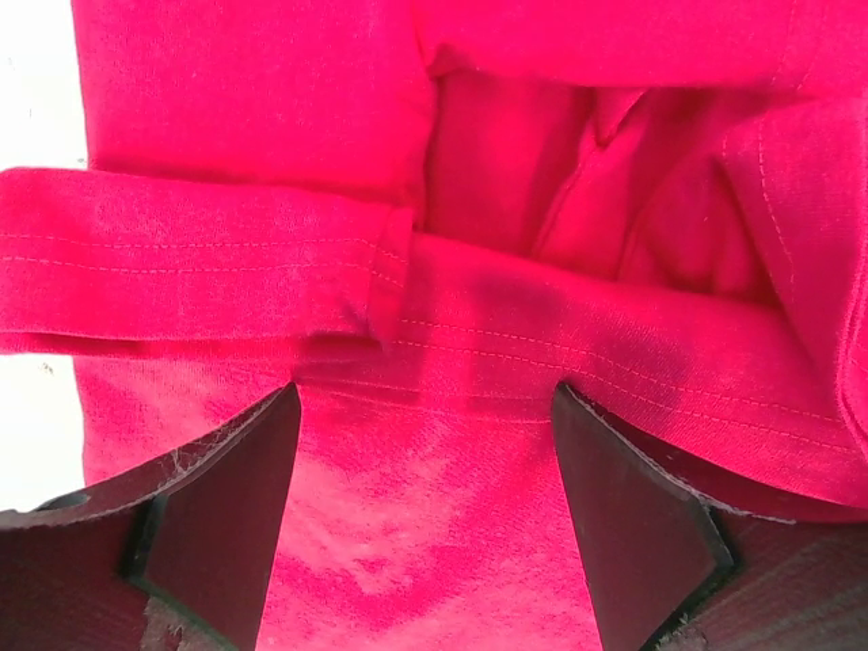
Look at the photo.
* **approach-axis distance from the gripper tips to the red cloth at pixel (423, 210):** 3.2 cm.
